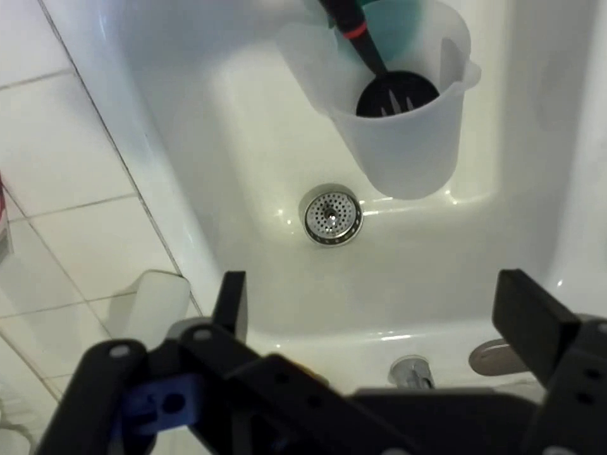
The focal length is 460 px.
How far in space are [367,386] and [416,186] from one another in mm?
270

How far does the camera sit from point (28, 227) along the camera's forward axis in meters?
0.424

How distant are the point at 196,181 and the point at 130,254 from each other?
0.316 feet

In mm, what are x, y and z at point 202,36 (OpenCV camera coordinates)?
(-110, -209, 505)

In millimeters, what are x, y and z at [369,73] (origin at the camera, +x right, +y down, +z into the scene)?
(77, -180, 545)

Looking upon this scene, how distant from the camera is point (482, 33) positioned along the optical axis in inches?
20.19

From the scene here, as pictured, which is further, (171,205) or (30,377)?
(30,377)

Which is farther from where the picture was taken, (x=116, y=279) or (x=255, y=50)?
(x=255, y=50)

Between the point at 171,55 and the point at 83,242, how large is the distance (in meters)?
0.202

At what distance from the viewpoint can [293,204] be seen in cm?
64.4

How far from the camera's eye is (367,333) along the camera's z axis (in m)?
0.522

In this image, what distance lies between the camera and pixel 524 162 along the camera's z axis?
0.530 metres

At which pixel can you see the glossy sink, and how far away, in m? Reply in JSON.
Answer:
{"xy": [271, 165], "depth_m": 0.608}

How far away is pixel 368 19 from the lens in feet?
1.573

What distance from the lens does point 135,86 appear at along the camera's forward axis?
36.0 centimetres

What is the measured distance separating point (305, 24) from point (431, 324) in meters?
0.358

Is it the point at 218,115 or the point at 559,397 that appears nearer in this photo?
the point at 559,397

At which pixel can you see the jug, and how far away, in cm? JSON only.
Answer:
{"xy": [404, 154], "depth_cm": 60.1}

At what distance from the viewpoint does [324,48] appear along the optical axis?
0.525 metres
